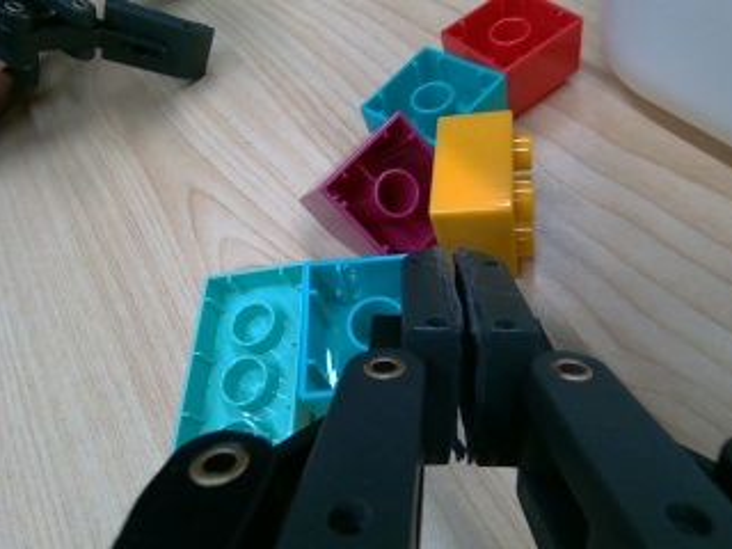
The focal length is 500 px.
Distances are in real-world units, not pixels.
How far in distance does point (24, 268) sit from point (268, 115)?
108 millimetres

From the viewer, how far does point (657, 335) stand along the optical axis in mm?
114

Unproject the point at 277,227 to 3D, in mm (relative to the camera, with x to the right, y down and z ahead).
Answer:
(-29, -16, 168)

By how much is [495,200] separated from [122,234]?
5.62 inches

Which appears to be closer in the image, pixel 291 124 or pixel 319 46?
pixel 291 124

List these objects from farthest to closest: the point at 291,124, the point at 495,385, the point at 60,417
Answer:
1. the point at 291,124
2. the point at 60,417
3. the point at 495,385

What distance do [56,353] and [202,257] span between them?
56 millimetres

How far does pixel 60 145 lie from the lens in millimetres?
233

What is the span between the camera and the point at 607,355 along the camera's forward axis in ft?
0.377

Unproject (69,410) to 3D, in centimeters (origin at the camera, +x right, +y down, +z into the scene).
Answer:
(-8.8, 4.1, 15.6)

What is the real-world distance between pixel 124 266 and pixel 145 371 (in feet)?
0.148

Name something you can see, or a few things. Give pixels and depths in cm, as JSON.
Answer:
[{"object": "red brick", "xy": [513, 37], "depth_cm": 15.5}]

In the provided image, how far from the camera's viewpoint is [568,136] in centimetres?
15.1

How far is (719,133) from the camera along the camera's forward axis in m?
0.122

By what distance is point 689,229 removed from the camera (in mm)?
124

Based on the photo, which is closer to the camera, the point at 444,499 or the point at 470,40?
the point at 444,499

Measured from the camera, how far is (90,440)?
0.149 meters

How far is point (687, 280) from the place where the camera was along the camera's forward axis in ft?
0.386
